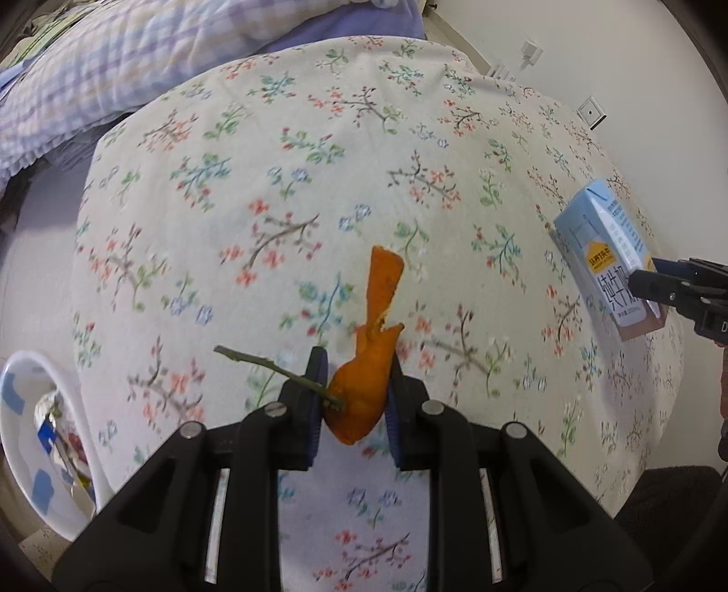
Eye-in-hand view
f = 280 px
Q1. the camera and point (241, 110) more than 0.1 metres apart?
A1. Yep.

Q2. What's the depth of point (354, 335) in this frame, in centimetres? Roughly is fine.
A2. Approx. 14 centimetres.

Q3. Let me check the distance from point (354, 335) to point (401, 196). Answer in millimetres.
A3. Approx. 96 millimetres.

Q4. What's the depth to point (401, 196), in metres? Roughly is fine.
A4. Approx. 0.18 metres.

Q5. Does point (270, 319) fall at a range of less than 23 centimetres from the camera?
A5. Yep.

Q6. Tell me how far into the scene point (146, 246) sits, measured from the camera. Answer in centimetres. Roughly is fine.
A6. Approx. 14 centimetres.

